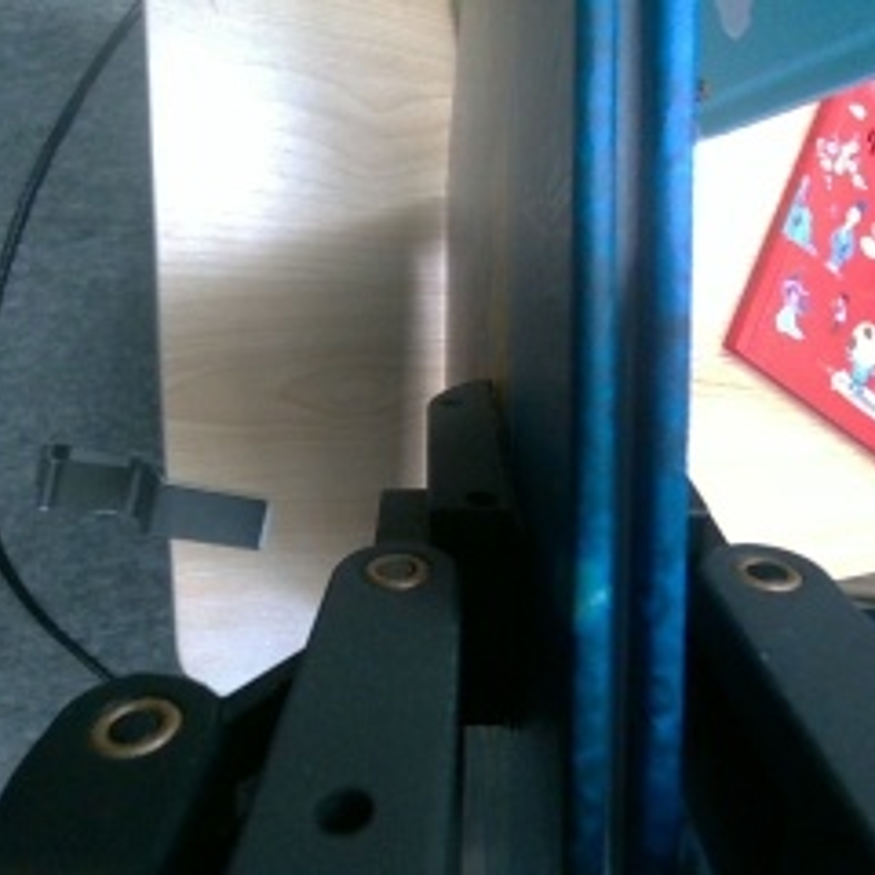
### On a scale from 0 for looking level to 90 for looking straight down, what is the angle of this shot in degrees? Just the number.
65

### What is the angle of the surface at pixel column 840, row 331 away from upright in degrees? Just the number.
90

